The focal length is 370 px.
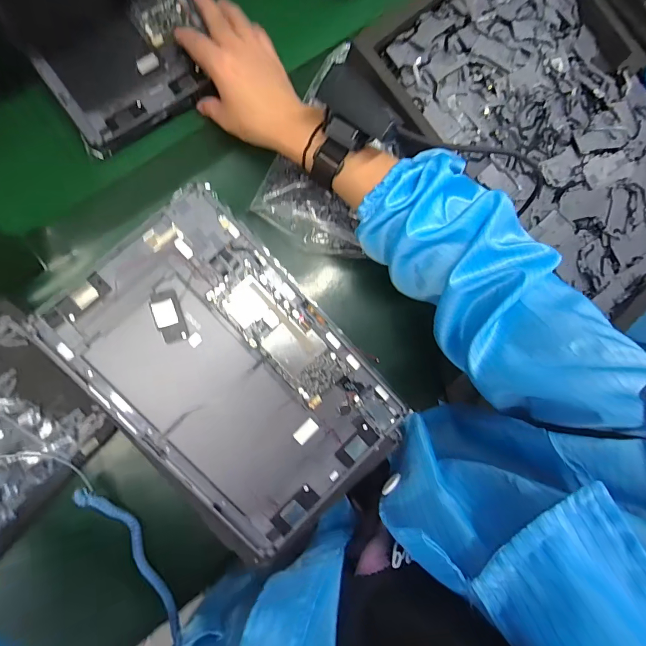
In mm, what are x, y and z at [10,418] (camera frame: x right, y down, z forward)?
(-282, 86, 332)

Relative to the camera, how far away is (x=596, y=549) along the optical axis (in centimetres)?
17.1

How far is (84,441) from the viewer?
345mm

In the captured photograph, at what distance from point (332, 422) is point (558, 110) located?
408 millimetres

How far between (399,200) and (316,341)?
136mm

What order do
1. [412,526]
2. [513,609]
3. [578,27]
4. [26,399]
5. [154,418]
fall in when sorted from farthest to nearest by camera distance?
[578,27] > [26,399] > [154,418] > [412,526] > [513,609]

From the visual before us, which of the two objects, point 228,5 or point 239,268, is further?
point 228,5

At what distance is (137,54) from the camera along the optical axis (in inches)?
14.54

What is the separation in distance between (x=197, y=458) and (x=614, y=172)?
1.667 ft

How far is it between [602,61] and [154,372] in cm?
59.8

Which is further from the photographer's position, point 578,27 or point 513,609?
point 578,27

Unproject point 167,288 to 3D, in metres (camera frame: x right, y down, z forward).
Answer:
(-0.120, -0.027, 0.284)

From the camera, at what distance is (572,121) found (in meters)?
0.40

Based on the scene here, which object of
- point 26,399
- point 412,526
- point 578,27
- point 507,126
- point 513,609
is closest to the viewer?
point 513,609

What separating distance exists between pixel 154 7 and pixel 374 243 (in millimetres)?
330

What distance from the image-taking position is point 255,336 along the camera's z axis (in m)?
0.29

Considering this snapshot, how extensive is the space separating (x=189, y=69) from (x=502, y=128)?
1.082ft

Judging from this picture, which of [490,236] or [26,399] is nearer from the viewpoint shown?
[490,236]

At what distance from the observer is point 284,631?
0.19 m

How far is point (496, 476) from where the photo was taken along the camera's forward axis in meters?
0.24

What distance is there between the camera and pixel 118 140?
36.4cm

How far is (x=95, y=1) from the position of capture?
36.7cm

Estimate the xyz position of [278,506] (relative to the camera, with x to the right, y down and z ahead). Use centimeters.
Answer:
(-3.6, 14.8, 29.6)
